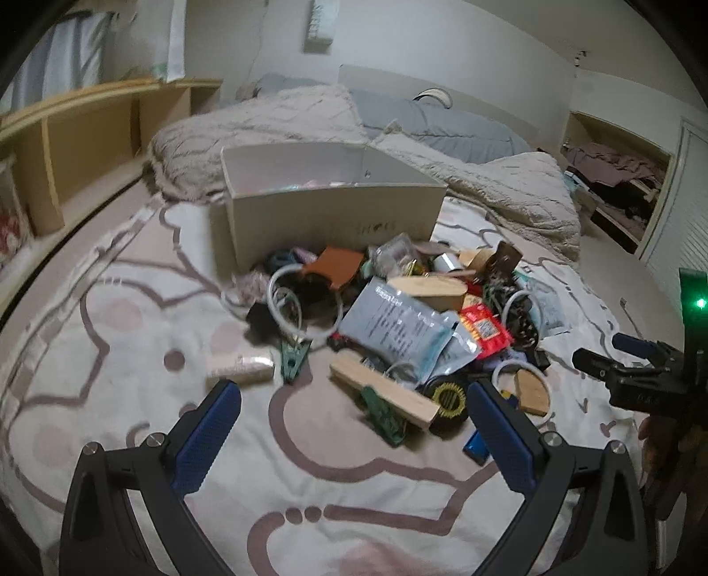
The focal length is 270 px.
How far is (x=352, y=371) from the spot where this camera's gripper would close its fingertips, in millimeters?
88

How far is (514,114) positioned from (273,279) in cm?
162.6

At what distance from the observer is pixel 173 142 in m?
0.45

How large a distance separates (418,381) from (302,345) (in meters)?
0.11

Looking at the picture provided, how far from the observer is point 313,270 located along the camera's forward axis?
0.26 metres

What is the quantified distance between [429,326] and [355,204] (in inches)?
6.68

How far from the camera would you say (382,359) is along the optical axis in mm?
246

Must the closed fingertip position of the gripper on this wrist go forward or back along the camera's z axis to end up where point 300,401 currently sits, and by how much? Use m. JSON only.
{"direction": "forward", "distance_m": 0.076}

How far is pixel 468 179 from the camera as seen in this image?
59.7cm

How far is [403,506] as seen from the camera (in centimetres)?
14.4

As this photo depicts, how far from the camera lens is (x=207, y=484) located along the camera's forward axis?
0.13m

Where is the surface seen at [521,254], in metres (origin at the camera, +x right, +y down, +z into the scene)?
(0.267, -0.078, 0.361)

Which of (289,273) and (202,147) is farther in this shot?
(202,147)

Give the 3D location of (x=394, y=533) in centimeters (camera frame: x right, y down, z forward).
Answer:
(2.8, 14.9, 12.8)

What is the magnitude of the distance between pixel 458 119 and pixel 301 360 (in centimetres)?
109.2

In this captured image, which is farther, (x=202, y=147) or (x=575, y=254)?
(x=575, y=254)

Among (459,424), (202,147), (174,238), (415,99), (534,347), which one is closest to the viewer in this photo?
(459,424)

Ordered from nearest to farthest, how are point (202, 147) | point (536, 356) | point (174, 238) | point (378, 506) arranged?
point (378, 506), point (536, 356), point (174, 238), point (202, 147)

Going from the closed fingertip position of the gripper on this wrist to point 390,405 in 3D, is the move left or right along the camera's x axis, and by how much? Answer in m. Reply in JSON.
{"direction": "right", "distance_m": 0.029}

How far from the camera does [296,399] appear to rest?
207mm

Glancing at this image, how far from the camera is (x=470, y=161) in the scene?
0.88m

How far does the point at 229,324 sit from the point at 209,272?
9.6cm

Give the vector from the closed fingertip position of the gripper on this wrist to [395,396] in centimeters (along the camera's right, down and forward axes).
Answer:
(3.3, 3.5, 6.4)

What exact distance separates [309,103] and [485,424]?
889mm

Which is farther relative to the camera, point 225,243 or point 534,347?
point 225,243

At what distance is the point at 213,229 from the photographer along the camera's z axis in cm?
37.5

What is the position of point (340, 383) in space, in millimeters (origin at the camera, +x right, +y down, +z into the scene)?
(-9, 69, 226)
